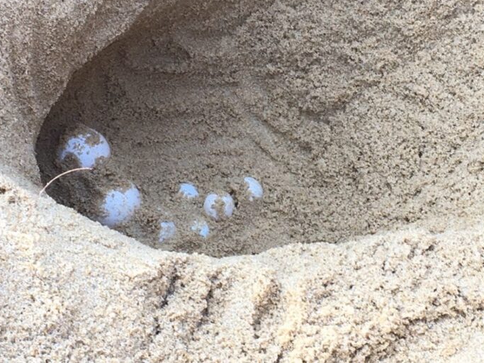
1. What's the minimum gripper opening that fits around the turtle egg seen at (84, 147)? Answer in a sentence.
I'd estimate 43 millimeters.
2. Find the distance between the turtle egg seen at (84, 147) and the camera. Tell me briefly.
Roughly 794 millimeters from the viewpoint.
